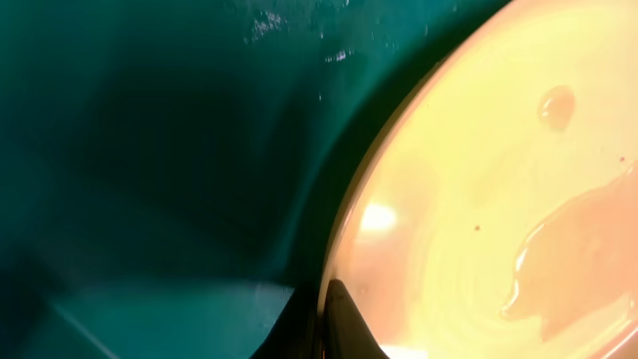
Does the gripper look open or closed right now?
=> It looks closed or very nearly closed, as the dark tips are right next to each other.
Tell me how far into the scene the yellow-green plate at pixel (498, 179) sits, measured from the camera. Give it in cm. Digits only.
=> 10.6
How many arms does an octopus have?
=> An octopus has eight arms.
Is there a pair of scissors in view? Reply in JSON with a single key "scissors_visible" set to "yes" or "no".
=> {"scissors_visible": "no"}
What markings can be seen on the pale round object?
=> It has irregular orange-tinted patches that look like wet spots or stains.
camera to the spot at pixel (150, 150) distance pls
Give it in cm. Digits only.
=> 7.6
